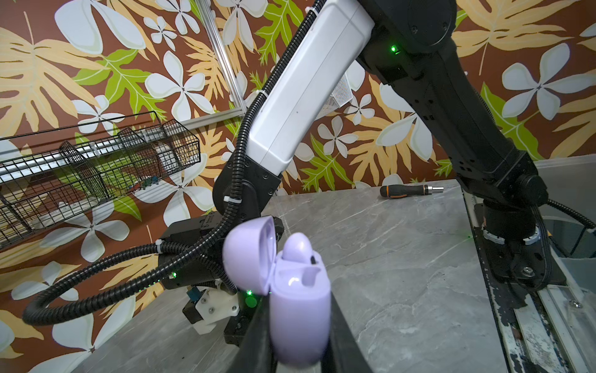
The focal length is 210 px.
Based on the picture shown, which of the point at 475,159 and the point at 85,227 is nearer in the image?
the point at 475,159

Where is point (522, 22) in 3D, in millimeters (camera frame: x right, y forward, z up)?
(485, 449, 325)

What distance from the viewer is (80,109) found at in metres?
0.508

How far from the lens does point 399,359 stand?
0.267 m

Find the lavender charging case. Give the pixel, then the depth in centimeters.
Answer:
(300, 322), 6.2 centimeters

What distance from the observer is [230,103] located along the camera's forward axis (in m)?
0.902

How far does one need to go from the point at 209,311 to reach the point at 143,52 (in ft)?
2.372

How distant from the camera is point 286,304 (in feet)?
0.208

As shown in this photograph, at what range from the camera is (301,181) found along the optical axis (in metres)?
0.946

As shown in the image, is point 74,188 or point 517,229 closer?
point 517,229

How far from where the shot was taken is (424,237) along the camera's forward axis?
437mm

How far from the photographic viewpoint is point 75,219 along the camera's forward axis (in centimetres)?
49.0

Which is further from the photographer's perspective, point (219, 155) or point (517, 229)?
point (219, 155)

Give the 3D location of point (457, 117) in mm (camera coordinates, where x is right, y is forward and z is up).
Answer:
(191, 248, 74)

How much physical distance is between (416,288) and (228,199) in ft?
1.095

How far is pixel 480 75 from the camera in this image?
1.686 ft

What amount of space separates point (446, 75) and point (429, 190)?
41.0 cm

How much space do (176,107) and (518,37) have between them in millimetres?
926
